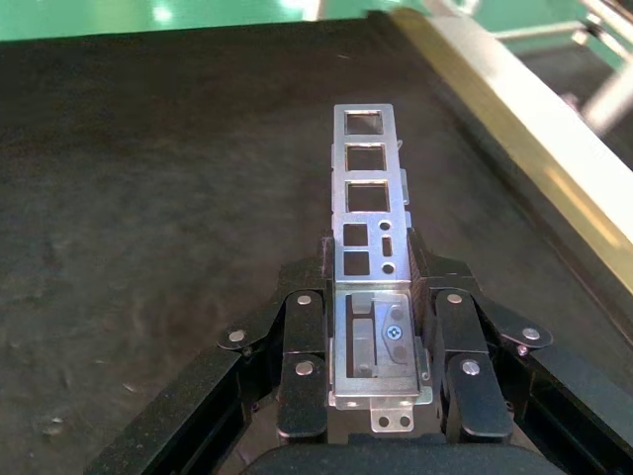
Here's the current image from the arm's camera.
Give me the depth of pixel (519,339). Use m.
About 0.101 m.
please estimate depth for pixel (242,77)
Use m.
0.318 m.
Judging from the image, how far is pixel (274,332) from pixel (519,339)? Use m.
Estimated: 0.062 m.
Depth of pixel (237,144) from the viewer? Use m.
I'd say 0.284 m.
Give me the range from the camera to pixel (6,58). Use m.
Roughly 0.279 m from the viewpoint.
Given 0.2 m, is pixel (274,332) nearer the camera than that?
yes
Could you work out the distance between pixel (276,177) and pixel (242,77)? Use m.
About 0.092 m, straight-line.
